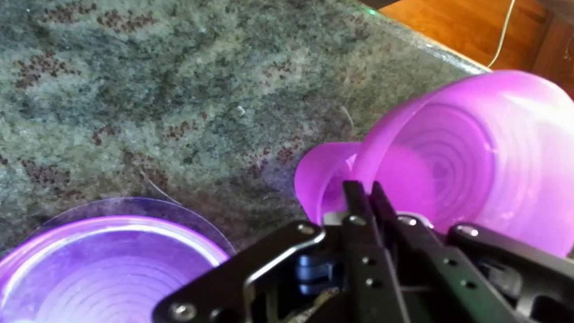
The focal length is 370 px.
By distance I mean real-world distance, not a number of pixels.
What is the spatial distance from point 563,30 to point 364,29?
1.398m

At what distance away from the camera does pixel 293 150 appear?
282mm

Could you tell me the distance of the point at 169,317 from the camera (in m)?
0.083

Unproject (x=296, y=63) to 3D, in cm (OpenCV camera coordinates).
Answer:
(0.7, -7.2, 27.2)

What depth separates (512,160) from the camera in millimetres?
197

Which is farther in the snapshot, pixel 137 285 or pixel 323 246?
pixel 137 285

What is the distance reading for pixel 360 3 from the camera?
0.916ft

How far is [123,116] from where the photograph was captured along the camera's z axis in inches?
9.71

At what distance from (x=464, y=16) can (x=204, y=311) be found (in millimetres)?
1418

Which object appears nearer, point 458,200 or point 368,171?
point 368,171

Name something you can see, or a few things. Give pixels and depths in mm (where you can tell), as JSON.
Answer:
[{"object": "purple cup", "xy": [315, 173]}, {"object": "purple bowl", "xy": [451, 161], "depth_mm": 207}]

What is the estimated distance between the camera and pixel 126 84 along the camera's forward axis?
0.244 m

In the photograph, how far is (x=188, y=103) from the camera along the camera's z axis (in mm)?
256

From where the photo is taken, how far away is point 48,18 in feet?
0.743

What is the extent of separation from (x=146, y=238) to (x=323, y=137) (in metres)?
0.149

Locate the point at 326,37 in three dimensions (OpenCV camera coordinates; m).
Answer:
(0.029, -0.092, 0.274)

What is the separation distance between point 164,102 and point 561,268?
230mm

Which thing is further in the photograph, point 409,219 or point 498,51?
point 498,51
